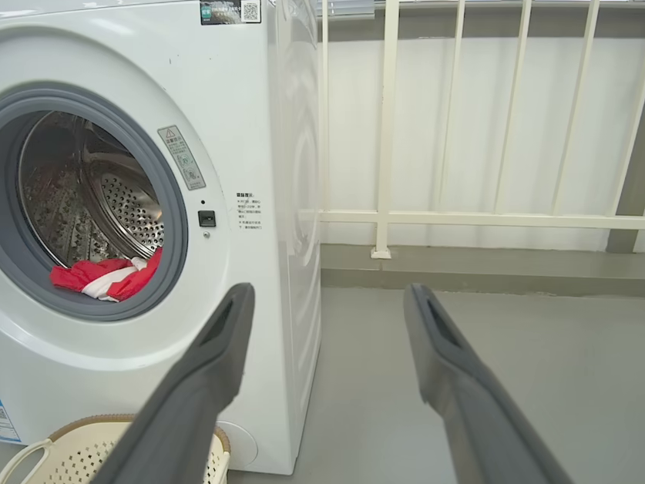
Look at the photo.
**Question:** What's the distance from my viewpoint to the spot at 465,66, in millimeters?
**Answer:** roughly 1307 millimeters

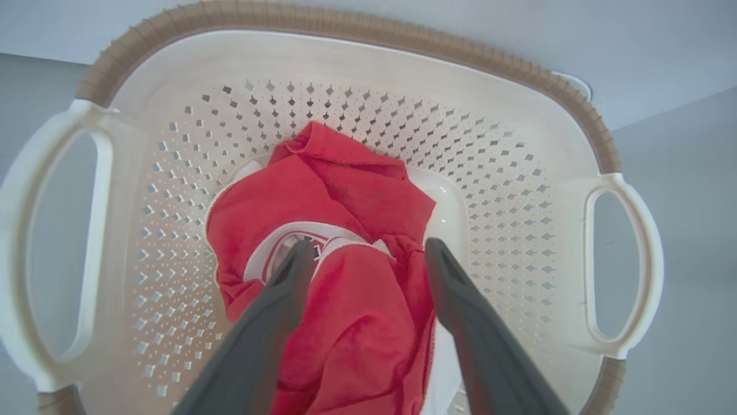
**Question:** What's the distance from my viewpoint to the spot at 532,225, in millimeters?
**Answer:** roughly 180 millimeters

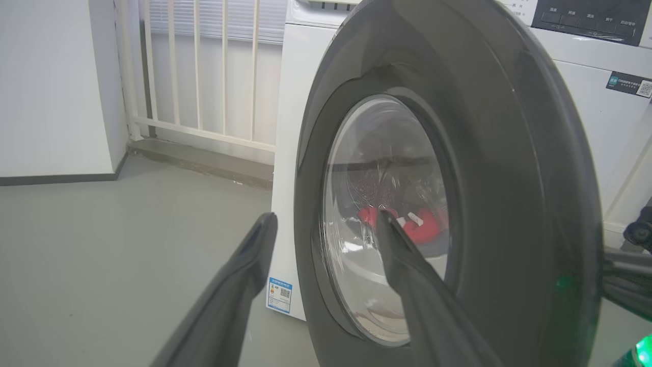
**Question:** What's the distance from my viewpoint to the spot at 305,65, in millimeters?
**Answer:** roughly 453 millimeters

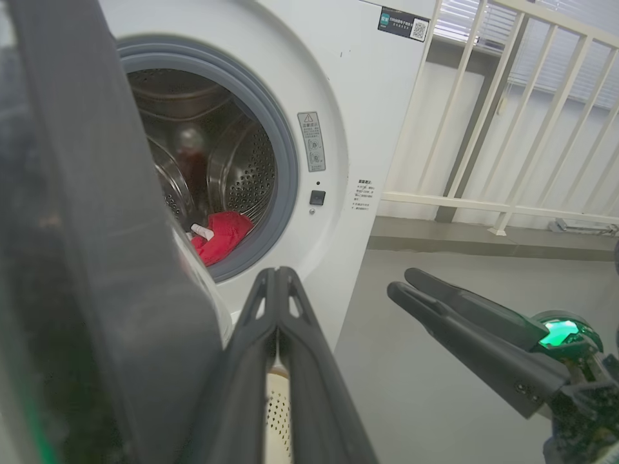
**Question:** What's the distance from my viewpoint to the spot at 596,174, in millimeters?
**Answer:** roughly 1775 millimeters

